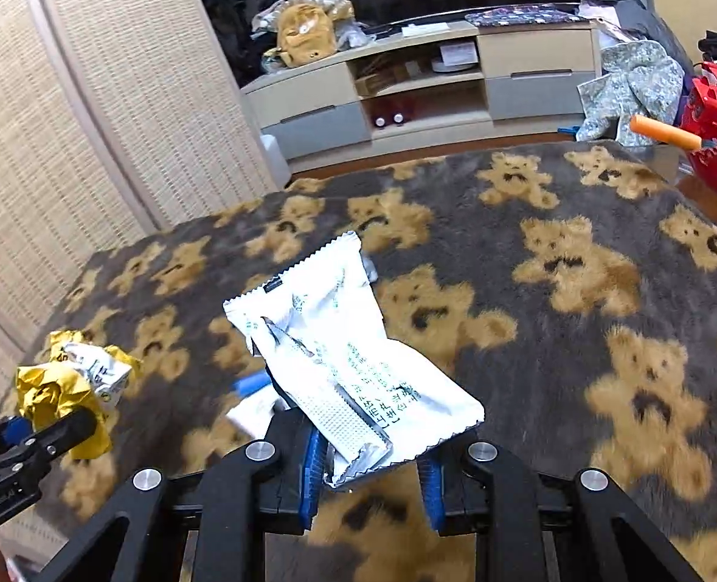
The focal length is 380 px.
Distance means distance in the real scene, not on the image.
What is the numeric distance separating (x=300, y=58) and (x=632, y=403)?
156.5 cm

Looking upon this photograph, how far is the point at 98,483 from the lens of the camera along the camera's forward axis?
0.866ft

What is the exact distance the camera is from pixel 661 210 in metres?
0.291

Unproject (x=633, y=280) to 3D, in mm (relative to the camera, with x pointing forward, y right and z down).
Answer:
(250, 229, -8)

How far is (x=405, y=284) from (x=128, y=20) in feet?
3.098

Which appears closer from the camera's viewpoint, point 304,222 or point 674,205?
point 674,205

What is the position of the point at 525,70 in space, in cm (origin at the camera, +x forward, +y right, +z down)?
(114.3, 63.0, -84.4)

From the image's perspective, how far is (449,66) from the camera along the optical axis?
4.144 feet

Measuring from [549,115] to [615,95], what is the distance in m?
0.305

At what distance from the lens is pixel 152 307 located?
44.4cm

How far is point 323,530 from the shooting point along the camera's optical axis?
0.651 feet

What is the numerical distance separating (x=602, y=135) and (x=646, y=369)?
1349 millimetres

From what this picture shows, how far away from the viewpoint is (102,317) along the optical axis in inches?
18.94

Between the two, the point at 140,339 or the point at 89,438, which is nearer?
the point at 89,438

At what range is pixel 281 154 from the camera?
1.582 meters

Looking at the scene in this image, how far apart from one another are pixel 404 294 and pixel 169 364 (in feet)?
0.823

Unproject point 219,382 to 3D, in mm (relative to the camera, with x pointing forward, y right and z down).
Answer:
(315, -125, 82)

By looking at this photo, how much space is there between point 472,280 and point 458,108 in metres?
1.388

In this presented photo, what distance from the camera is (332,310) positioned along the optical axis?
111 mm

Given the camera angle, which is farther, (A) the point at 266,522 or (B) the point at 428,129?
(B) the point at 428,129

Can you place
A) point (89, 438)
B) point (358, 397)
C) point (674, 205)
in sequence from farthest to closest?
point (674, 205)
point (89, 438)
point (358, 397)

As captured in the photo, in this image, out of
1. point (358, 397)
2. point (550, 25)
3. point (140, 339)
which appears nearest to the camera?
point (358, 397)

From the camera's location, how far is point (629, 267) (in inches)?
10.25
